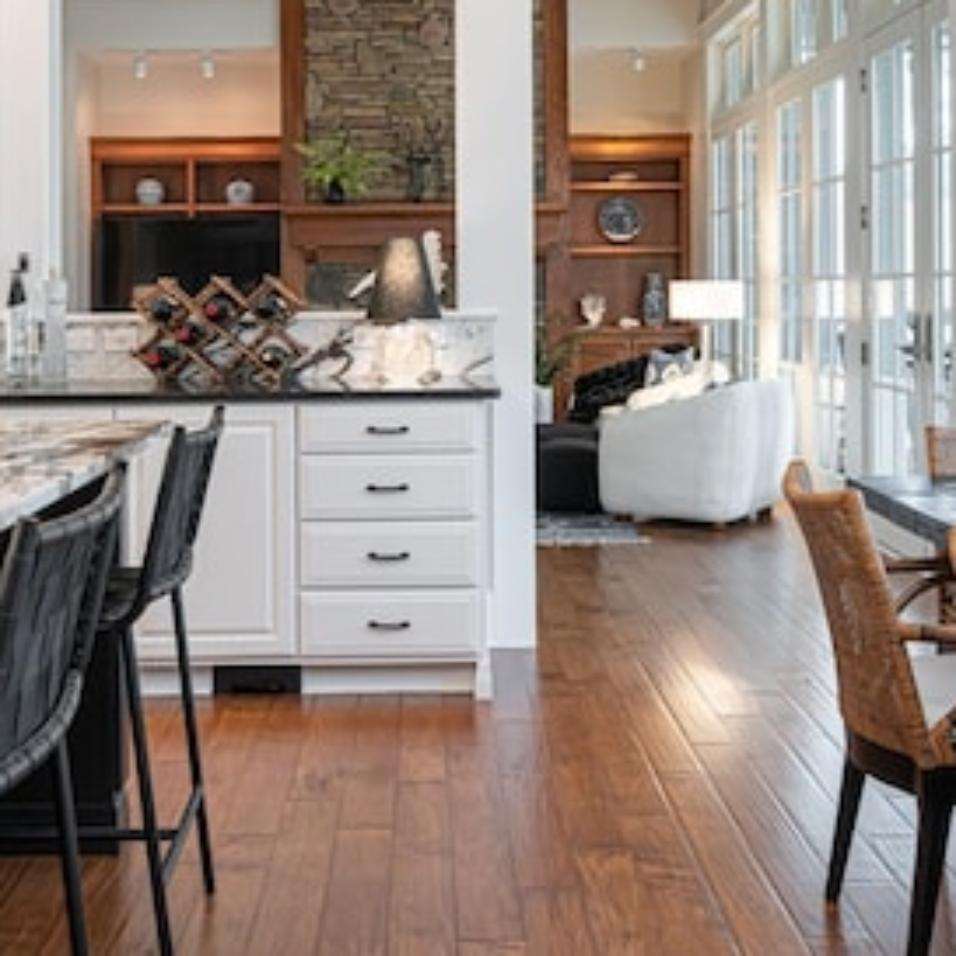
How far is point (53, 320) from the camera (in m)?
4.785
